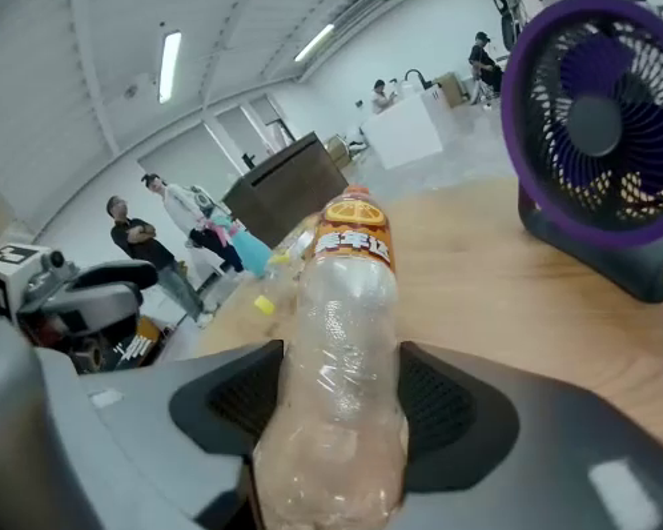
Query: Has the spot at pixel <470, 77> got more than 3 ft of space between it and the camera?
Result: Yes.
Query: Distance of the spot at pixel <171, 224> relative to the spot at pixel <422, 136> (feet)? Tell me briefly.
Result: Around 12.6 ft, point to point.
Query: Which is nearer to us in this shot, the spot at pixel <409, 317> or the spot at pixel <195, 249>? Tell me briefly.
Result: It looks like the spot at pixel <409, 317> is nearer.
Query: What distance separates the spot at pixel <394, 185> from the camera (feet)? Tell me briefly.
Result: It's roughly 5.2 ft from the lens.
